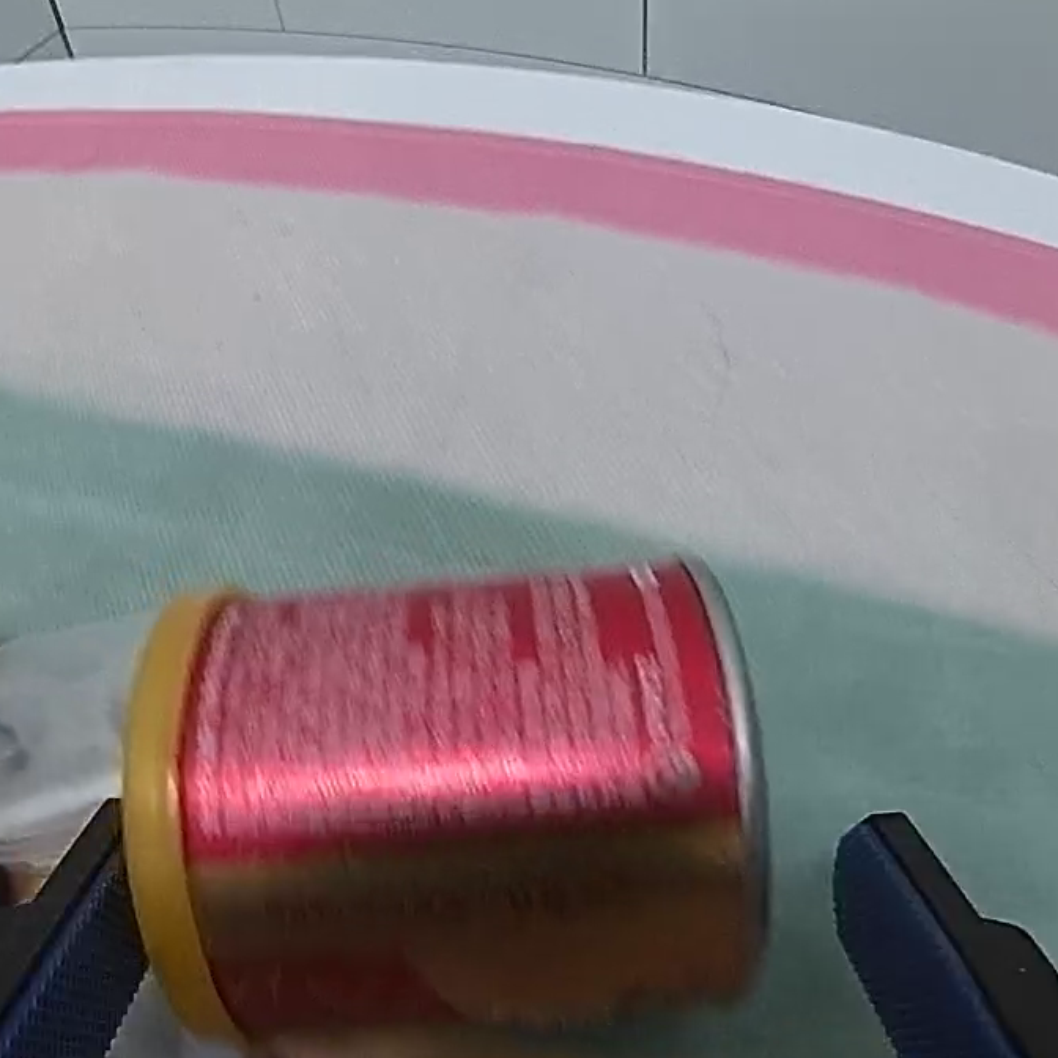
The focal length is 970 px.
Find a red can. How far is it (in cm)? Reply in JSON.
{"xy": [463, 810], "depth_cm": 8.7}
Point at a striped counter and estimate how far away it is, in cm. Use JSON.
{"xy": [652, 384], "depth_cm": 18.4}
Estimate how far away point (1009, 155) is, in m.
0.81
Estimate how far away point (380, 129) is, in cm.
24.3
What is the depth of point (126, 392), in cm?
19.6
